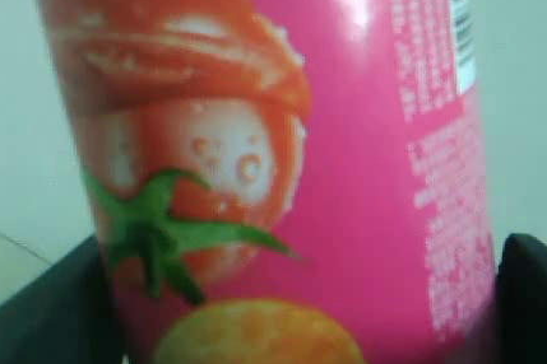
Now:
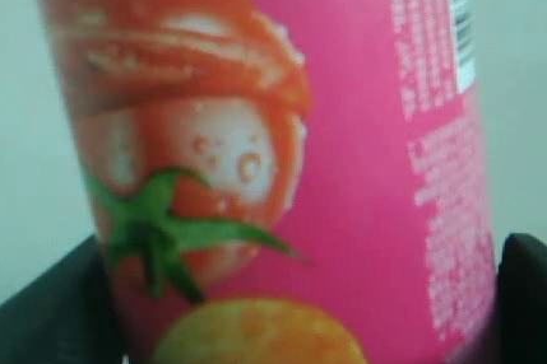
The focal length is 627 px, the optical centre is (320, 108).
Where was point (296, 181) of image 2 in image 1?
moved
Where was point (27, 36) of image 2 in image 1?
hidden
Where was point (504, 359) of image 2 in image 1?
on the gripper
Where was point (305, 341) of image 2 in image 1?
moved
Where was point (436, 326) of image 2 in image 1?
moved
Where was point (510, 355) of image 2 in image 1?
on the gripper
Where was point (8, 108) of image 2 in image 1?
hidden
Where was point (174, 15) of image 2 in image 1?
moved
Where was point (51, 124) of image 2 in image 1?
hidden
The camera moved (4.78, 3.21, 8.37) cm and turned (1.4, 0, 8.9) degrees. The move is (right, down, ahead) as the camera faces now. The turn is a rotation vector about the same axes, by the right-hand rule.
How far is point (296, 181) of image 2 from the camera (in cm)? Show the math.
Same point in image 1: it moved, so can't triangulate
Depth: about 7.6 cm
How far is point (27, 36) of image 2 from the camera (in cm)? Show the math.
Same point in image 1: hidden, so can't triangulate
Depth: about 44.7 cm
